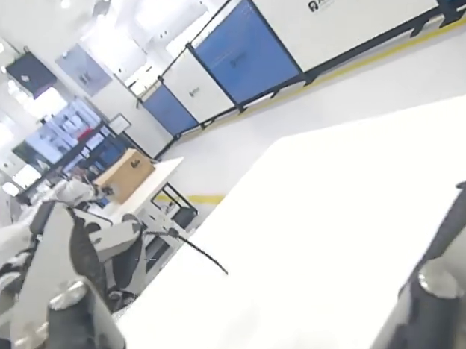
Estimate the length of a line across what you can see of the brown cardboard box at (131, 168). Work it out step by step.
True size ≈ 27.9 cm
Edge pixels: (112, 188), (144, 156)
Apparent size = sqrt((144 - 112)^2 + (188 - 156)^2) = 45 px
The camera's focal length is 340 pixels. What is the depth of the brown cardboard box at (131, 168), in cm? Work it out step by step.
Distance = focal length * true size / apparent size = 340 * 27.9 / 45 = 210.8 cm
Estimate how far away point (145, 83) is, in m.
5.509
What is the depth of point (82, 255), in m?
0.097
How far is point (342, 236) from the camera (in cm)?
43.1
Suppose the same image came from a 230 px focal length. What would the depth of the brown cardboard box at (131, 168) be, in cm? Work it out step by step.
Distance = focal length * true size / apparent size = 230 * 27.9 / 45 = 142.6 cm
